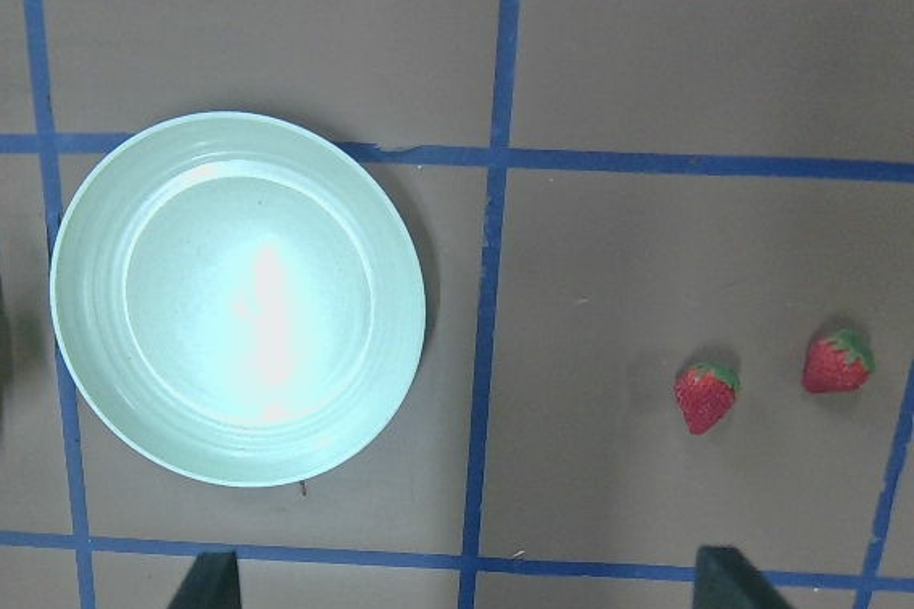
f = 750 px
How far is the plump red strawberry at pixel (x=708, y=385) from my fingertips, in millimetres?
278 millimeters
